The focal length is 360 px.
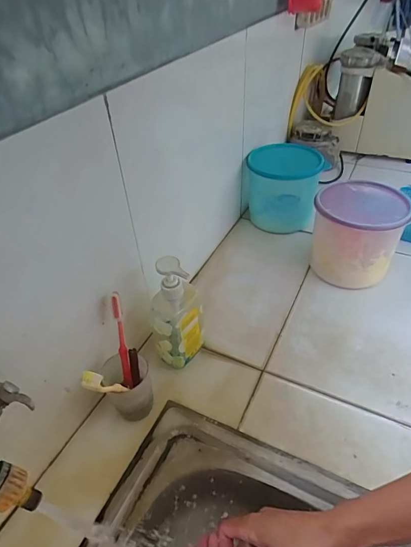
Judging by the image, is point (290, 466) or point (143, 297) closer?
point (290, 466)

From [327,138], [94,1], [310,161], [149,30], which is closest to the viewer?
[94,1]

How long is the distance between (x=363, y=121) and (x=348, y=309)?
2.055 ft

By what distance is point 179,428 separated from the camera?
1.708 feet

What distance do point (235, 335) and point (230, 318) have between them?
1.67 inches

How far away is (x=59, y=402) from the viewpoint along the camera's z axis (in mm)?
472

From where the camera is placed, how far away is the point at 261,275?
2.449 feet

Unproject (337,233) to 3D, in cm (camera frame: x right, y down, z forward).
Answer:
(23.1, -7.0, 62.9)

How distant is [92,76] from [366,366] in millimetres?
555

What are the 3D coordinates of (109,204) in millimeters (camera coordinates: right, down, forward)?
(-130, -93, 488)

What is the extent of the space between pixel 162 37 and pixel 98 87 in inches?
5.00

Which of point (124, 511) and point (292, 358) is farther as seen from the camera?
point (292, 358)

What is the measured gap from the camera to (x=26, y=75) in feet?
1.026

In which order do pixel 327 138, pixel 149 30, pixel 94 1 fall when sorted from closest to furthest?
pixel 94 1
pixel 149 30
pixel 327 138

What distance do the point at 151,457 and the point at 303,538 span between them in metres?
0.221

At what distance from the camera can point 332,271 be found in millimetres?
704

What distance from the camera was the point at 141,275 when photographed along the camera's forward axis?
1.810ft

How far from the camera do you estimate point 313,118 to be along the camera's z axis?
1041mm

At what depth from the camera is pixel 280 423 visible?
0.511 m

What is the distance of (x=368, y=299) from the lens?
2.217ft

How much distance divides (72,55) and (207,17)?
0.902ft

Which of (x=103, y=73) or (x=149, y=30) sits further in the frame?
(x=149, y=30)

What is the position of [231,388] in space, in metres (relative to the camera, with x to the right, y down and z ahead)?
(0.040, 0.181, 0.562)
